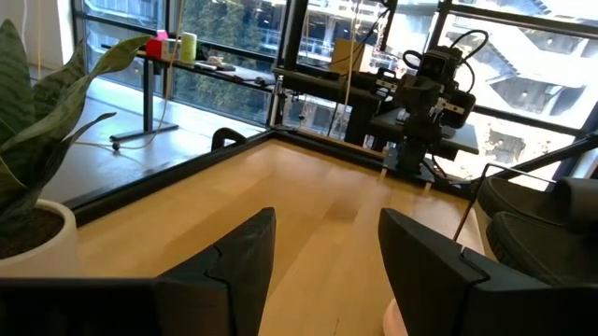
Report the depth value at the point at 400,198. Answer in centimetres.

63.1 centimetres.

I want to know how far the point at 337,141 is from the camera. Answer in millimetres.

887 millimetres.

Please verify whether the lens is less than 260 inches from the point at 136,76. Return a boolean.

True

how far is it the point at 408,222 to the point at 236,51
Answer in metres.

3.712 metres.

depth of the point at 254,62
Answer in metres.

3.423 metres.

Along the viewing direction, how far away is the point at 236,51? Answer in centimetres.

344.7 centimetres.

